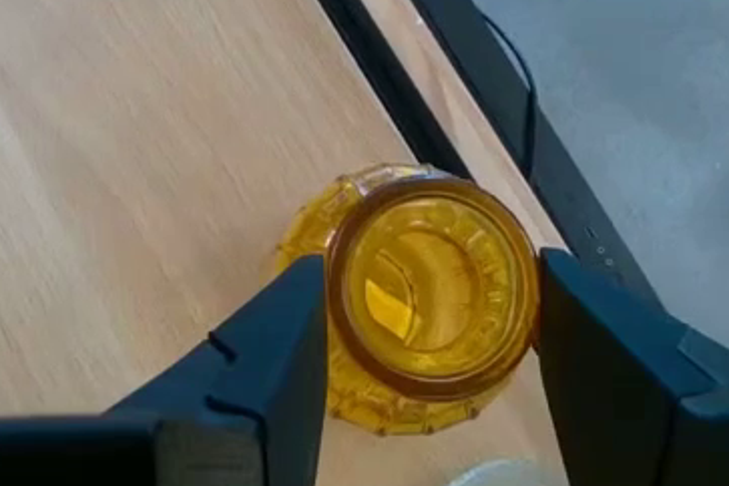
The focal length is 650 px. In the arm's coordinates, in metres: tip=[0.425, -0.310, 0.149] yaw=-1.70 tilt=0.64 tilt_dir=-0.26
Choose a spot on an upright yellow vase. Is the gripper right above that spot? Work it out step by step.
Upright yellow vase: pixel (420, 302)
Where the gripper would land: (432, 282)
Offset right in the image: about -0.002 m
Offset up in the image: about -0.003 m
Image right, in the arm's axes = (cos(yaw), sin(yaw)) = (cos(-1.70), sin(-1.70)) = (-0.129, -0.992)
Image up, in the arm's axes = (-sin(yaw), cos(yaw)) = (0.992, -0.129)
Move = offset right * image right + offset up * image up = -0.002 * (-0.129, -0.992) + (-0.003) * (0.992, -0.129) = (-0.003, 0.002) m
Target = tip + move = (0.425, -0.310) + (-0.003, 0.002) = (0.422, -0.308) m
Length of the move = sqrt((-0.003)^2 + 0.002^2) = 0.004 m
Lined up (within 0.02 m)? 0.004 < 0.02, so yes
